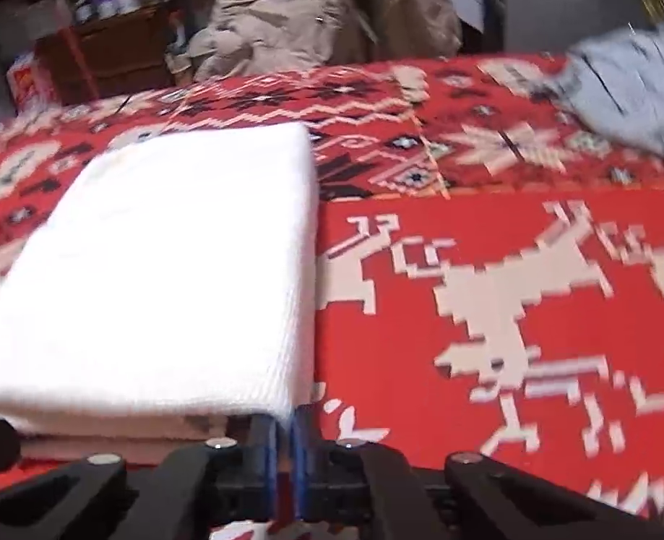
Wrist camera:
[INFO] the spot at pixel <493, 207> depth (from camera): 29.6 centimeters
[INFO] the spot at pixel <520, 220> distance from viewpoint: 28.2 centimeters
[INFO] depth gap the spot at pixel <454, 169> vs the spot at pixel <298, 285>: 14.1 centimeters
